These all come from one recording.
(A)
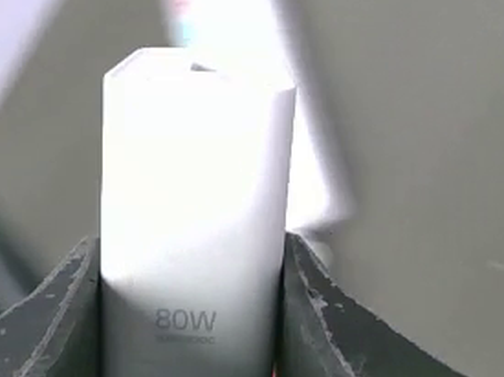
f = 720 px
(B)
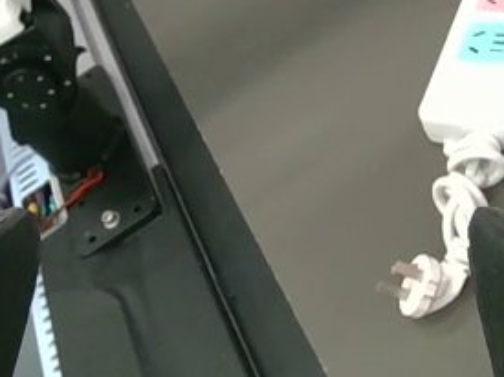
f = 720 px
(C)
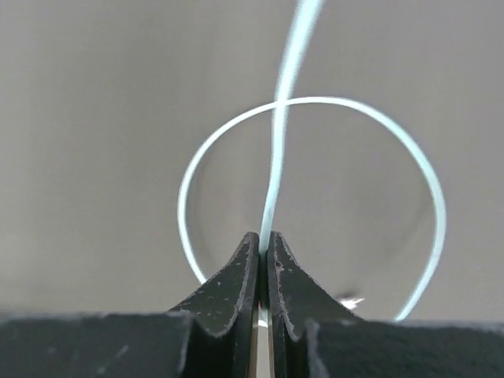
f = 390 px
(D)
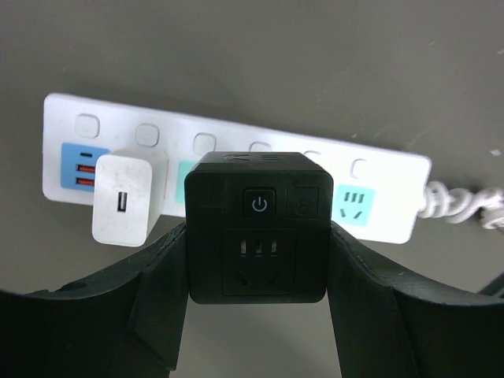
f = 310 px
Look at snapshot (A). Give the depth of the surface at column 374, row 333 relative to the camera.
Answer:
3.8 in
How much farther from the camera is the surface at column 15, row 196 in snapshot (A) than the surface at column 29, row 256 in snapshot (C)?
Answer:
18.0 in
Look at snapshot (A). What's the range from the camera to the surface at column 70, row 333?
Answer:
3.7 in
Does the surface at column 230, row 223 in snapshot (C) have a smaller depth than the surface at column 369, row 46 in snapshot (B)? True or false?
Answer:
true
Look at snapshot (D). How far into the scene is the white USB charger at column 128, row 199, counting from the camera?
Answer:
7.1 in
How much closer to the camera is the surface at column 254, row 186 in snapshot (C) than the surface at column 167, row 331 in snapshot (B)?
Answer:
8.7 in
